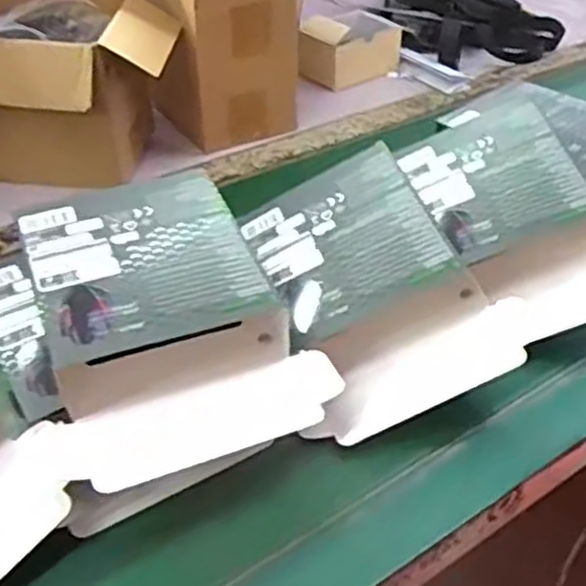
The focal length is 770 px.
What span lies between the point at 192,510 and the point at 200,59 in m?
0.513

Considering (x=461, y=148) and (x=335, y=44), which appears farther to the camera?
(x=335, y=44)

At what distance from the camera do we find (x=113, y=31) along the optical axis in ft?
2.587

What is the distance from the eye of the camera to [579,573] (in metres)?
1.303

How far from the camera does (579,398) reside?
1.973 ft

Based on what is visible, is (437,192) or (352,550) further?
(437,192)

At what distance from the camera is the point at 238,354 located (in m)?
0.576

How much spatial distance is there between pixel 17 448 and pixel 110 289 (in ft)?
0.392

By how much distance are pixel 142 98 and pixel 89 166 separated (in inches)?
4.11

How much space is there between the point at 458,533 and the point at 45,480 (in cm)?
27.9

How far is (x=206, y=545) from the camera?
523 millimetres

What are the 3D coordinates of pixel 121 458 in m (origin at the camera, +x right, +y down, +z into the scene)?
(-0.110, 0.106, 0.506)

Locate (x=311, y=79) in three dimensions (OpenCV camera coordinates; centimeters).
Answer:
(2.5, -28.9, 103.3)

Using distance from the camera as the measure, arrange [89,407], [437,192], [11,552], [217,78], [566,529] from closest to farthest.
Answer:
[11,552] < [89,407] < [437,192] < [217,78] < [566,529]

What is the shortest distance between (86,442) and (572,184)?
1.534 feet

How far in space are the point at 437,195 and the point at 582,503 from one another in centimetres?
84.9

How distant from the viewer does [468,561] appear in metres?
1.336

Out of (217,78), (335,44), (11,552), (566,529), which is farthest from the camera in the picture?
(566,529)

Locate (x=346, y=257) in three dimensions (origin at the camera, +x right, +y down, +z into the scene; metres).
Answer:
(0.045, -0.030, 0.642)

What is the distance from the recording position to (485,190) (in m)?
0.716

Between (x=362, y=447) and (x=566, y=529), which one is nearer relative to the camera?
(x=362, y=447)

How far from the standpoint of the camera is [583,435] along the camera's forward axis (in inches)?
22.96

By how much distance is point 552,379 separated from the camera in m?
0.620
